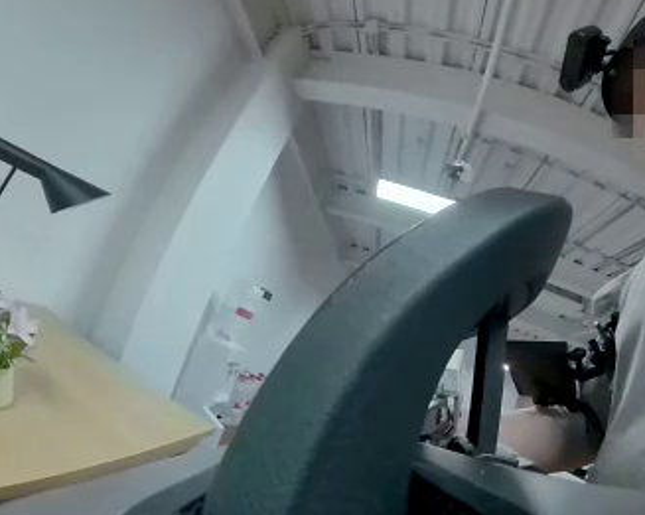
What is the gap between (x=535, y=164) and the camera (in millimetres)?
2085

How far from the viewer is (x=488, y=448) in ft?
0.717

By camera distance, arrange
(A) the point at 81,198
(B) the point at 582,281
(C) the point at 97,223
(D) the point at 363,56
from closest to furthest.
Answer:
(A) the point at 81,198, (C) the point at 97,223, (D) the point at 363,56, (B) the point at 582,281

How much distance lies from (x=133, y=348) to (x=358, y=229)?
3.832 metres

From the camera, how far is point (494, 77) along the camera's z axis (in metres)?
1.636

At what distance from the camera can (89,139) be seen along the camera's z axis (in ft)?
3.443

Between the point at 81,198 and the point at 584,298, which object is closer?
the point at 81,198

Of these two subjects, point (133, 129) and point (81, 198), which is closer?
point (81, 198)

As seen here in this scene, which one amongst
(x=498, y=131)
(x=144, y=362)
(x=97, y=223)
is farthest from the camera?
(x=498, y=131)

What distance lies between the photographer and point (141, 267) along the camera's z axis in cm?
134.9

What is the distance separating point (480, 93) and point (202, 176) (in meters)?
1.516

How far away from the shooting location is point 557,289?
138.11 inches

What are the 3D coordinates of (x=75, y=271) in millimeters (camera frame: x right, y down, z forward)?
(-1132, 32, 1132)

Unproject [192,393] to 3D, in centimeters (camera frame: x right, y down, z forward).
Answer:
(-89.3, 91.2, 178.0)

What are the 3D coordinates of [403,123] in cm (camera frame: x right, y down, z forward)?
(66.5, -112.3, 236.7)

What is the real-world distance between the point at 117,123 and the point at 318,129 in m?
2.025

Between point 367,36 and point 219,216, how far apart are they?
59.09 inches

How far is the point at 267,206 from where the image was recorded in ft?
8.609

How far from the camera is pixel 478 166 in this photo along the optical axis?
2.428 m

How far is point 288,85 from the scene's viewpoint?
1.909 metres

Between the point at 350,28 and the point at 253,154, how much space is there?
41.19 inches

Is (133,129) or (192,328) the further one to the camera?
(192,328)

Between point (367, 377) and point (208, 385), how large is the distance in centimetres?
205.8
